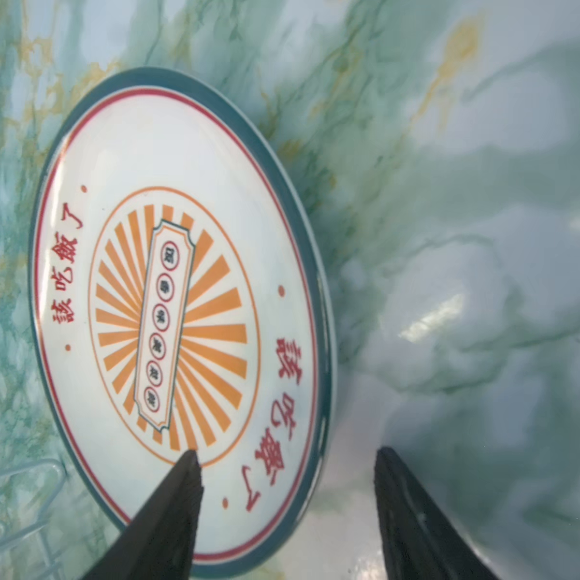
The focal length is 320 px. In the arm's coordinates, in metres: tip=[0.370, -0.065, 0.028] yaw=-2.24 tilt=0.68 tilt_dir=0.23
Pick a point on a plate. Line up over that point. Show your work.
Plate: pixel (181, 312)
Where the gripper would land: (287, 461)
Error right in the image ≈ -0.056 m
Error up in the image ≈ 0.036 m
Image right, in the arm's axes = (cos(yaw), sin(yaw)) = (cos(-2.24), sin(-2.24)) = (-0.620, -0.784)
Image up, in the arm's axes = (-sin(yaw), cos(yaw)) = (0.784, -0.620)
Move = error right · image right + error up · image up = -0.056 · (-0.620, -0.784) + 0.036 · (0.784, -0.620) = (0.063, 0.022) m
Goal = tip + move = (0.370, -0.065) + (0.063, 0.022) = (0.433, -0.043) m
Length of the move = √(0.063² + 0.022²) = 0.067 m
Lined up before moving (within 0.02 m)? 0.067 ≥ 0.02, so no
